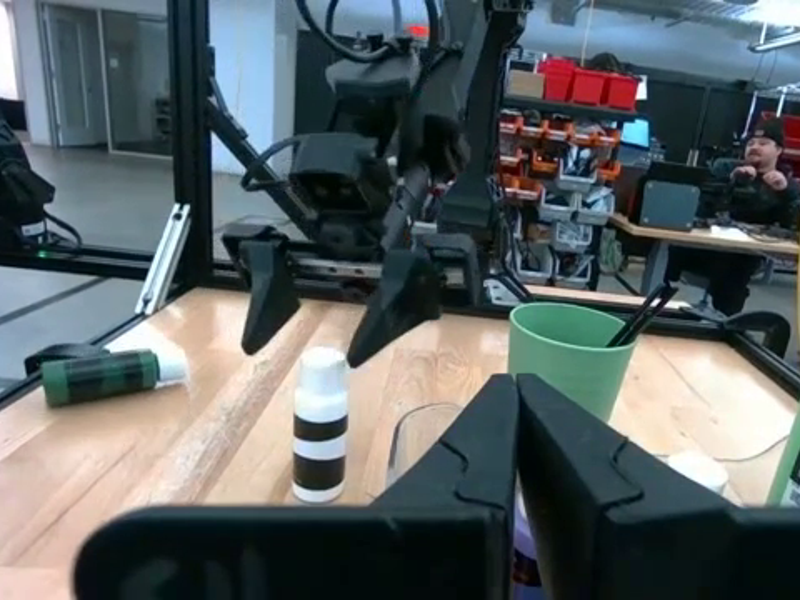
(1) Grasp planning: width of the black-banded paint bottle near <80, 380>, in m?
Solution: 0.033 m wide.
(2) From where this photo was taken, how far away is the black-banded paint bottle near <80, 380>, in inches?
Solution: It's roughly 16.4 in from the lens.
